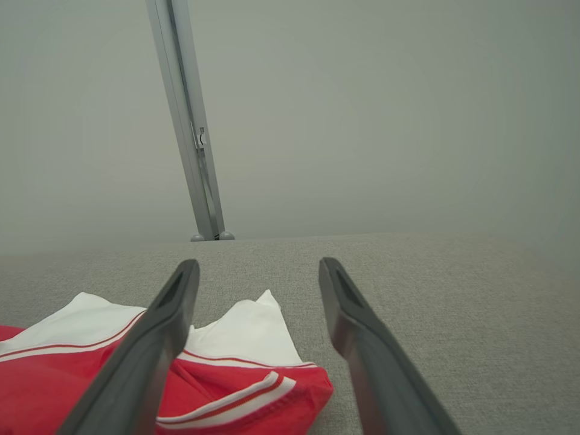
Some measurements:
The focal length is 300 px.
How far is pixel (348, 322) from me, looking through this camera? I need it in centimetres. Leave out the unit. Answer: 8.0
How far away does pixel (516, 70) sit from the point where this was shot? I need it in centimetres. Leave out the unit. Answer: 60.4
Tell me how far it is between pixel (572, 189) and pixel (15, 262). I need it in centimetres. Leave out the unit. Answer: 109.5
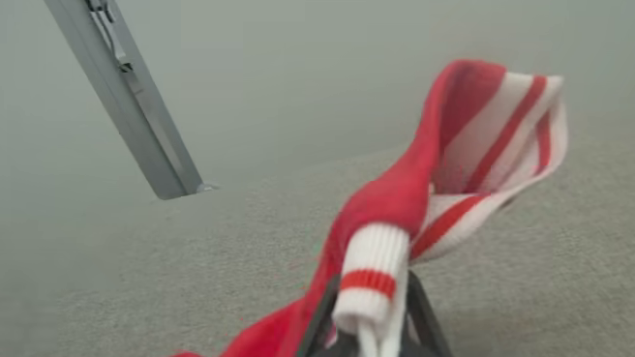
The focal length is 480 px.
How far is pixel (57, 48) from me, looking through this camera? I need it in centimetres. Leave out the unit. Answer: 62.1
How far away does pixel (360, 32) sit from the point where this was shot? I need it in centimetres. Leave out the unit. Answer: 59.3
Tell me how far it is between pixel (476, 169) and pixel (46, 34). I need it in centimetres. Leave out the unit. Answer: 63.3
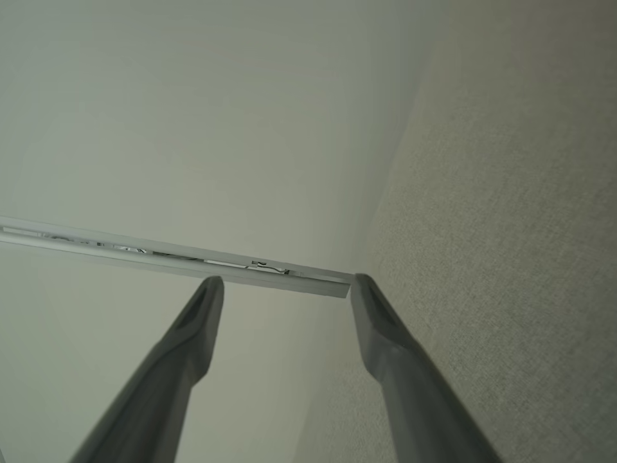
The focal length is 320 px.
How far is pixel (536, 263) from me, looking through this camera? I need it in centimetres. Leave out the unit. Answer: 18.1
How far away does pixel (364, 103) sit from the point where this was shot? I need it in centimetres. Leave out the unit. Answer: 64.7
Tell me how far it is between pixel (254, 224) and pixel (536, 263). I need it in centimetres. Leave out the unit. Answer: 58.9
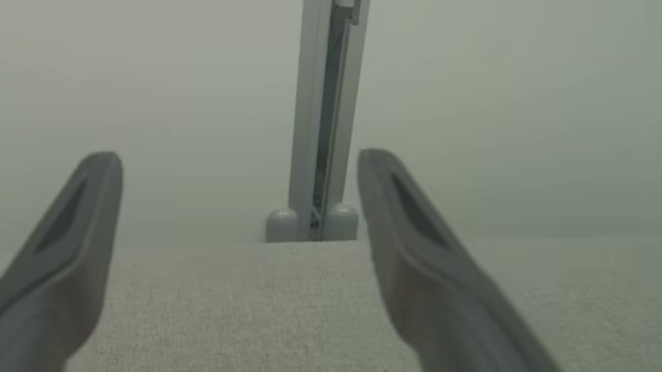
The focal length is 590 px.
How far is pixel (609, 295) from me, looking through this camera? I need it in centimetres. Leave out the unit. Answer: 42.1
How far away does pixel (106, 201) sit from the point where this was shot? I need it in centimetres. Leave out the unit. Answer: 9.1
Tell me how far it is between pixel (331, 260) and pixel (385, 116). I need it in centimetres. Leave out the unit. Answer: 31.4
